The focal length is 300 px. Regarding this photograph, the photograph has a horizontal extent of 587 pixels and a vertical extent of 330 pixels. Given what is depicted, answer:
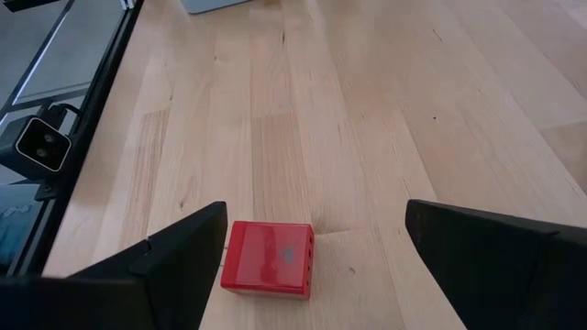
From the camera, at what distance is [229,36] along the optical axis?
39.1cm

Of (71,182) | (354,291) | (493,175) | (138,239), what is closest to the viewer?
(354,291)

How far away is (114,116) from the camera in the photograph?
13.68 inches

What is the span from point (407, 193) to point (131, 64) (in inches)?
15.20

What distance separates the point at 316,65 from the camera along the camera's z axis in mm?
327

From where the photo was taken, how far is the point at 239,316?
0.202 m

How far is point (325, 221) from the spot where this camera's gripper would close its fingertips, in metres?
0.122

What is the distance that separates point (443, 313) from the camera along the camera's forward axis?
180mm

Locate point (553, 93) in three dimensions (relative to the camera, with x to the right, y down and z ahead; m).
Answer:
(0.221, -0.060, 0.250)

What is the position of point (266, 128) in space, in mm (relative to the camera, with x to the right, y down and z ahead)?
(-26, -35, 290)

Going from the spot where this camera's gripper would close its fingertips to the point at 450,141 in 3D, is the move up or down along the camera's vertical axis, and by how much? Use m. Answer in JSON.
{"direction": "up", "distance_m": 0.037}

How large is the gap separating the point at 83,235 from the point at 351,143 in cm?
25.3

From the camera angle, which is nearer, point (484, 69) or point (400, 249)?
point (400, 249)

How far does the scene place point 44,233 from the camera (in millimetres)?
271

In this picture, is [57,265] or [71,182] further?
[71,182]

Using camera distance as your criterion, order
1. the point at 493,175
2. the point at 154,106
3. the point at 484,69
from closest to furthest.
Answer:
the point at 493,175
the point at 484,69
the point at 154,106

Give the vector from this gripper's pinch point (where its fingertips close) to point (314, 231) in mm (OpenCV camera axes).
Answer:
(5, 32, 115)

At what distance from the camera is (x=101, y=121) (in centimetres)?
34.8

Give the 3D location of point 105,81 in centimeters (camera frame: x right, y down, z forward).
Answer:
(-24.7, -10.9, 38.8)

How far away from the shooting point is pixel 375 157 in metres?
0.249

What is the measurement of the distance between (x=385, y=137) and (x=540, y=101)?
132 mm

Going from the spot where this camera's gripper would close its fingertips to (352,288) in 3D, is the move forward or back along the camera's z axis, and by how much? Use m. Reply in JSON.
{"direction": "forward", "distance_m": 0.089}

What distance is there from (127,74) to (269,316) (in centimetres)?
35.6

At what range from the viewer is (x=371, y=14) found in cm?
35.9

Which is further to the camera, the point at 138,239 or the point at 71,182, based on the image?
the point at 71,182

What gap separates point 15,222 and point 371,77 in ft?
1.232

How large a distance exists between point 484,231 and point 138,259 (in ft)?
0.263
